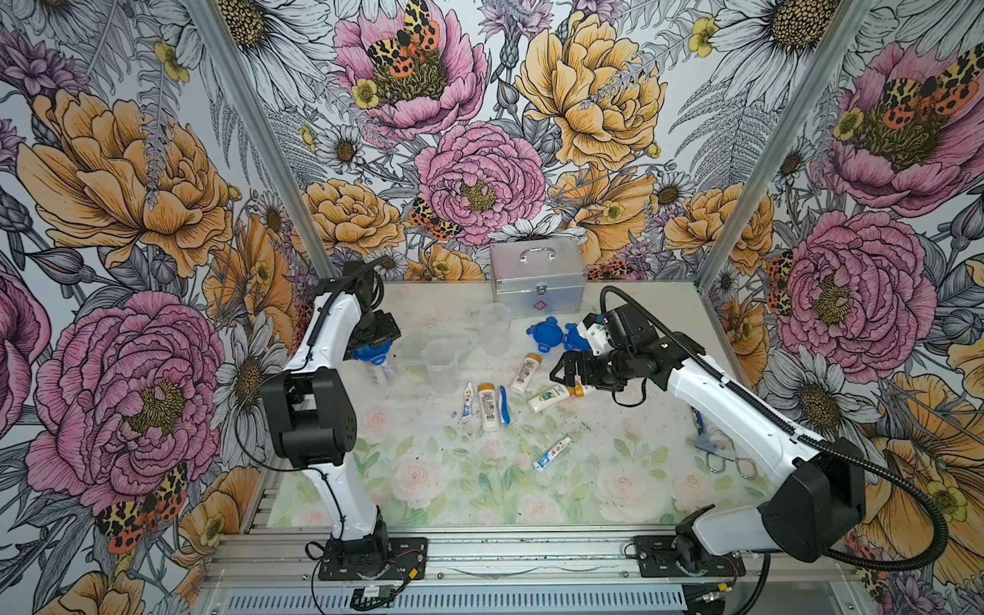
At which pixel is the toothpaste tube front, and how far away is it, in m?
(543, 459), 0.871 m
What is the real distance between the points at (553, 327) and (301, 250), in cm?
75.0
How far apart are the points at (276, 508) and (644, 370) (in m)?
0.798
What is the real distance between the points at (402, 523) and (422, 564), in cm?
9.4
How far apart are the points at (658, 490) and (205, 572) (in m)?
0.915
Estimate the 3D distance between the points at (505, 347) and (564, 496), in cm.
41.1
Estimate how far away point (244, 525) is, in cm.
84.3
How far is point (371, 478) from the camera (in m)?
0.857
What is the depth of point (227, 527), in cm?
79.6
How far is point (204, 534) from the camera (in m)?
0.736
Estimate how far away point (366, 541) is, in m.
0.641
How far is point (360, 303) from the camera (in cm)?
67.6
